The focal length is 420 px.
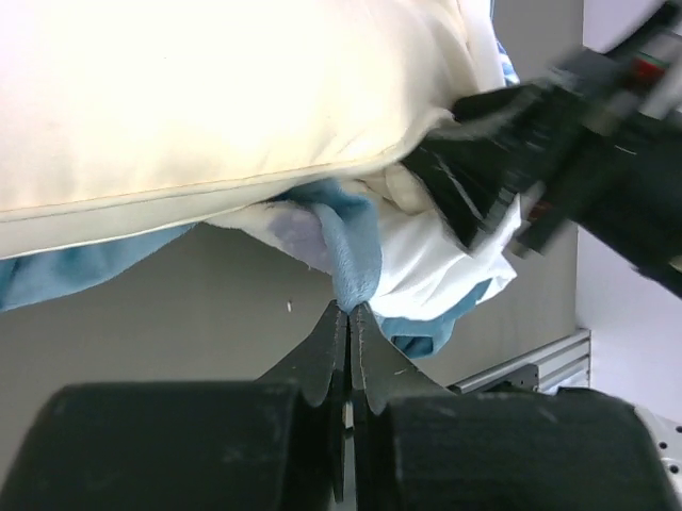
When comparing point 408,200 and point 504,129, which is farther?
point 408,200

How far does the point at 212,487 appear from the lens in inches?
1.16

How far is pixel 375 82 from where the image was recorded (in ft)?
0.70

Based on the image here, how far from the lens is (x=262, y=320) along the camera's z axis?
1.036 ft

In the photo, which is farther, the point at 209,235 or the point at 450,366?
the point at 450,366

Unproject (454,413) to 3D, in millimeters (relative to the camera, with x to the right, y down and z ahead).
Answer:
(9, 12, 32)

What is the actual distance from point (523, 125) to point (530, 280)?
48.2cm

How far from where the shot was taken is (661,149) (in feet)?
0.48

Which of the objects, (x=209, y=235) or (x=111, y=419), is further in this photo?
(x=209, y=235)

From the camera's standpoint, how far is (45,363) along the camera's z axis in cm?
23.0

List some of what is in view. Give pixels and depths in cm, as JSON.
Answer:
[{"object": "pillow", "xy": [213, 97], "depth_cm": 18.0}]

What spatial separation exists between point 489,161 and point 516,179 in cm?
2.0

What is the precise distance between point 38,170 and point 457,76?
0.705 ft

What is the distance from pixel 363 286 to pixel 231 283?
0.18m

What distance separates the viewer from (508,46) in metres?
0.53

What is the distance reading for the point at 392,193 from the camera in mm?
233

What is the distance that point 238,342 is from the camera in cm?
30.3

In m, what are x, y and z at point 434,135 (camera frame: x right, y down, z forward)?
(0.047, -0.062, 0.211)
